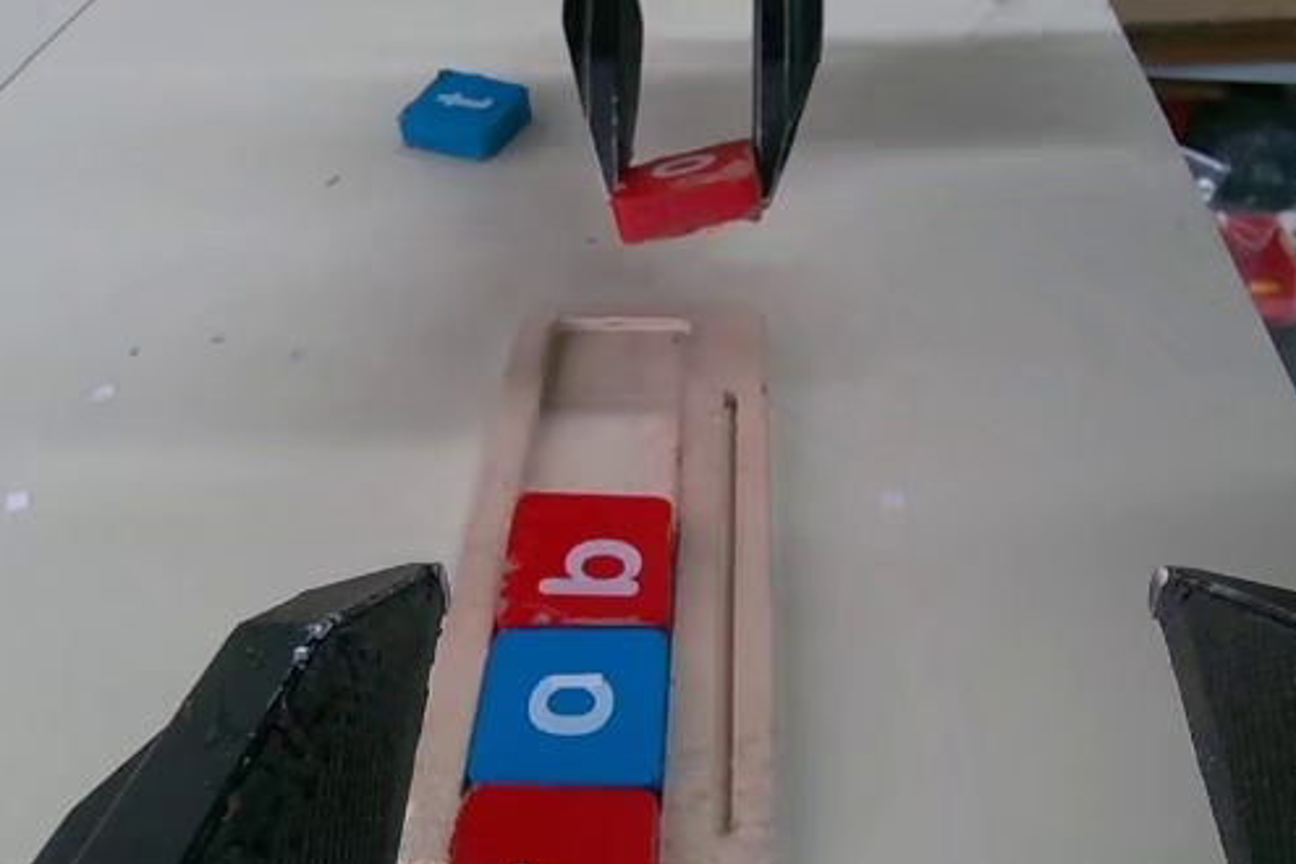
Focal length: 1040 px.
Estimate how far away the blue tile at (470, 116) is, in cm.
30.2
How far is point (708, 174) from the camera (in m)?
0.239
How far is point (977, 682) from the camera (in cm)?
18.4
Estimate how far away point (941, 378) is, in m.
0.238
